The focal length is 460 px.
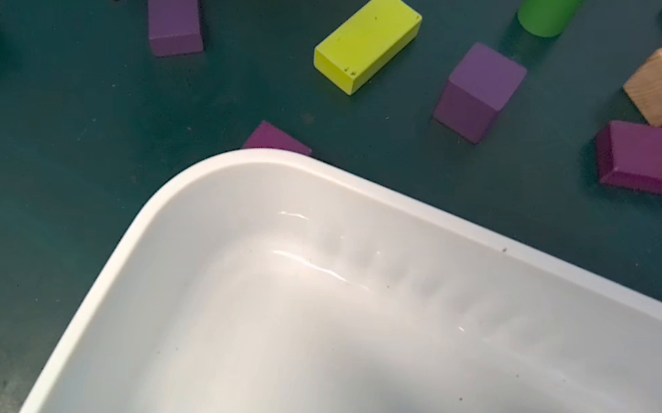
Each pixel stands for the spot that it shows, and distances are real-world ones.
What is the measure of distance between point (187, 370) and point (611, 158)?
0.770 feet

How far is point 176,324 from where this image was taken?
205 mm

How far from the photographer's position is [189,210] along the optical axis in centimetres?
17.9

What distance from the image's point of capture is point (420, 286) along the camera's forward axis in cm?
20.3

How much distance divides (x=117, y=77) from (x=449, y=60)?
20.0 cm

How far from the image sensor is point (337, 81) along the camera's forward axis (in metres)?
0.272

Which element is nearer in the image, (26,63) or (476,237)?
(476,237)

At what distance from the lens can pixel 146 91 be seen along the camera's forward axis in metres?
0.261

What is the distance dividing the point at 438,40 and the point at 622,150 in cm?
11.5

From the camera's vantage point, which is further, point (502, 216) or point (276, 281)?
point (502, 216)

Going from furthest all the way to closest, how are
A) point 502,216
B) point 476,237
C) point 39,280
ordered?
point 502,216 → point 39,280 → point 476,237

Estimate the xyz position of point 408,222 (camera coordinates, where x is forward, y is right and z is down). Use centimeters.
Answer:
(17.3, 2.7, 0.6)

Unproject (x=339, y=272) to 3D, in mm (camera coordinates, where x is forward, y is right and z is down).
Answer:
(220, 3, 29)

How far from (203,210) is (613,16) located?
289mm

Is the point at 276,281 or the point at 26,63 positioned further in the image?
the point at 26,63

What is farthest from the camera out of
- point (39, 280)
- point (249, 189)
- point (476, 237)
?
point (39, 280)

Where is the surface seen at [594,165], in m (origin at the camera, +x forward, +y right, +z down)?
(0.268, 0.140, -0.020)

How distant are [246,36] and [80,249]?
0.507 feet

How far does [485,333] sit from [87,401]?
16.7 centimetres

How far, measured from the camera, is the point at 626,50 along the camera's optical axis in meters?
0.306

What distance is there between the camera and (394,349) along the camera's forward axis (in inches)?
8.41

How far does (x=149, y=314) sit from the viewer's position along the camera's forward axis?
0.184 metres

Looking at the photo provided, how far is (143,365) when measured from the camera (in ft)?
0.634
